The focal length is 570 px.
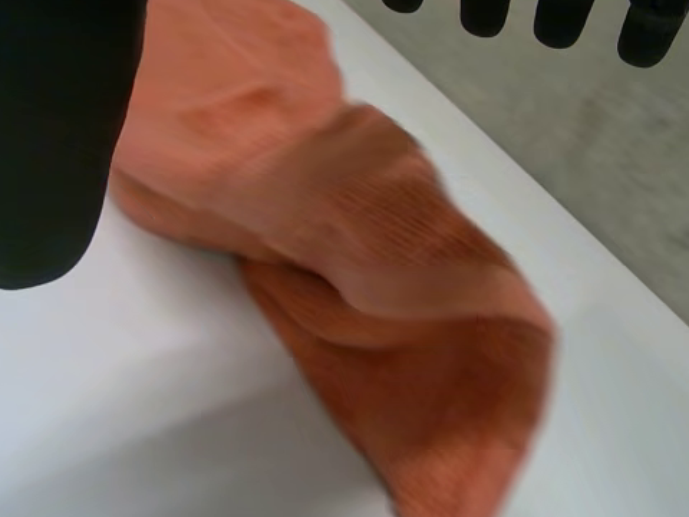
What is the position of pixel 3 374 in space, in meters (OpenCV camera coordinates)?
(-0.124, 0.042, 0.214)

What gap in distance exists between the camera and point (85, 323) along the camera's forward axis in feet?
0.80

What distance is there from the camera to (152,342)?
0.832ft

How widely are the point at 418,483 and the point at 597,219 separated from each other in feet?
1.79

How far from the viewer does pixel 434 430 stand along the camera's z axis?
0.853 feet

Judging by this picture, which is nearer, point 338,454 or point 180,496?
point 180,496

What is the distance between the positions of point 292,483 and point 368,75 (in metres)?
0.55

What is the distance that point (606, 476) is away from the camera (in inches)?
13.55

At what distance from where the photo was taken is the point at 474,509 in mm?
253

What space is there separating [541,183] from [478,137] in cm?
10.4

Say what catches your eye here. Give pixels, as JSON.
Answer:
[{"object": "towel", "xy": [369, 286]}]

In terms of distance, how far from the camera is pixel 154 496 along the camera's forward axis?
0.687ft

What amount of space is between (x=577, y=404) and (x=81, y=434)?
1.025 feet

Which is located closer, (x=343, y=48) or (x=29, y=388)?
(x=29, y=388)

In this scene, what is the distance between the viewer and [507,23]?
729mm

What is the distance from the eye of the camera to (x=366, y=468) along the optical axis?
0.26 metres

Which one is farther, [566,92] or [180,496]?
[566,92]

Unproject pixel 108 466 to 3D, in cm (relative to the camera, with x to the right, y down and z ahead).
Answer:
(-8.4, 7.4, 20.9)
